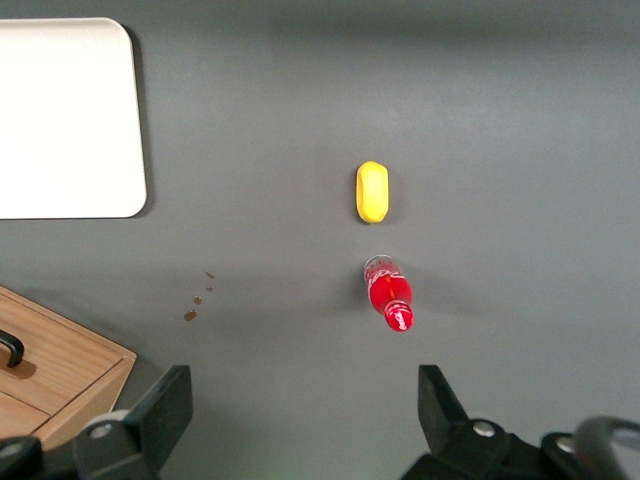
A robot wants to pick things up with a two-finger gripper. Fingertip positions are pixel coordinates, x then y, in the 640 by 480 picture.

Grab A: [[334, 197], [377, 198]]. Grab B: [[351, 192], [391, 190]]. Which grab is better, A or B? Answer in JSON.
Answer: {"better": "B", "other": "finger_hits_object"}

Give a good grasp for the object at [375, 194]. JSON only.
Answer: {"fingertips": [[349, 192], [393, 192]]}

